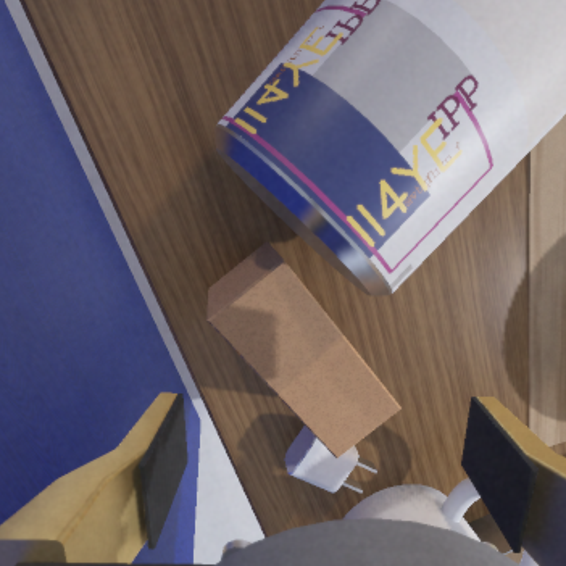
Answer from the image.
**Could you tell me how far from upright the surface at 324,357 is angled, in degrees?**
approx. 90 deg

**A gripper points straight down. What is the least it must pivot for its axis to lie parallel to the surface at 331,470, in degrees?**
approx. 90 deg

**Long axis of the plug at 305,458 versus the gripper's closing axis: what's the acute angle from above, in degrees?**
approx. 32 deg

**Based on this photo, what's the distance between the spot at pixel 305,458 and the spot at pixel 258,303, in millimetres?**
approx. 89 mm

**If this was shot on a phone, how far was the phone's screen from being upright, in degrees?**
approx. 73 deg

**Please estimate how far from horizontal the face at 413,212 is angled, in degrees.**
approx. 19 deg

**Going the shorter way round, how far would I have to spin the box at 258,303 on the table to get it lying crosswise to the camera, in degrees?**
approx. 52 deg

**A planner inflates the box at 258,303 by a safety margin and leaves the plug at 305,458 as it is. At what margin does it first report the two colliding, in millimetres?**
approx. 8 mm

